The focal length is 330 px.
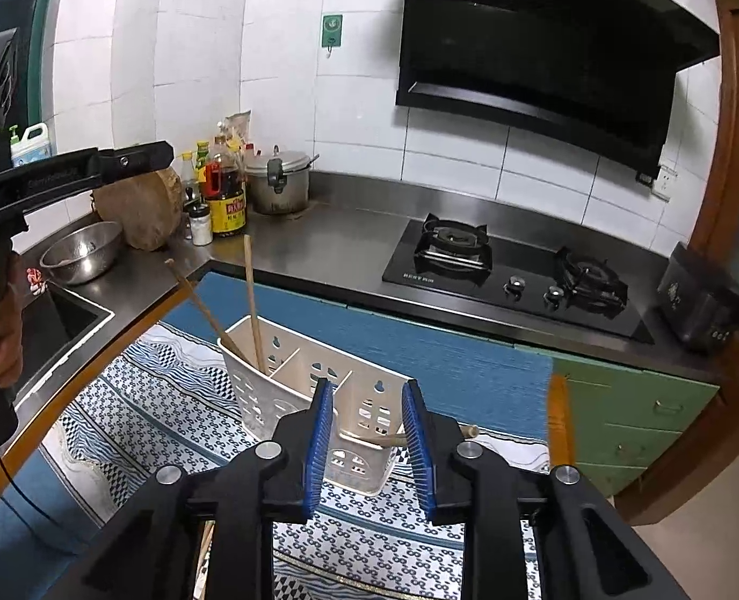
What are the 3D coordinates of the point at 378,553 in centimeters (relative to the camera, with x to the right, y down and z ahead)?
(1.1, 25.7, 26.4)

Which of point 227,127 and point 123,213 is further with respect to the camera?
point 227,127

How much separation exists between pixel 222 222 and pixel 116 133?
0.559 m

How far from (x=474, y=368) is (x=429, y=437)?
1.389 ft

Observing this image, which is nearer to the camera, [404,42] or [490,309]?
[490,309]

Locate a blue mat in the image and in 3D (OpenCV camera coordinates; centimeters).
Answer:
(419, 355), at (7.8, 8.6, 50.8)

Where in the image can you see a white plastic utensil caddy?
[306, 397]

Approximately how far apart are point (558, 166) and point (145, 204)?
1242 mm

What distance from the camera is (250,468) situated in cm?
7.1

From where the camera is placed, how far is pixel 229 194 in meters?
0.838

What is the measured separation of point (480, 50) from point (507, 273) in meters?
0.659

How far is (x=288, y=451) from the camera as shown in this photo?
0.265ft

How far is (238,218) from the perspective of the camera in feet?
2.916

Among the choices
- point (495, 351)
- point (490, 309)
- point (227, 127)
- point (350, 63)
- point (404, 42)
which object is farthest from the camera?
point (227, 127)

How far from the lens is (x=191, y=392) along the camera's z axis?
41.2cm

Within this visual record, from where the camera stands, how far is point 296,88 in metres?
0.985

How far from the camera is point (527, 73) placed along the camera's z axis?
70.7 cm

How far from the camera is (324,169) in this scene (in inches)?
44.52

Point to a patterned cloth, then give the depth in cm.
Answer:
(161, 414), 36.8 cm

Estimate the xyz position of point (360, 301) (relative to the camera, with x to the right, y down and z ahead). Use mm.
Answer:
(-19, 3, 718)
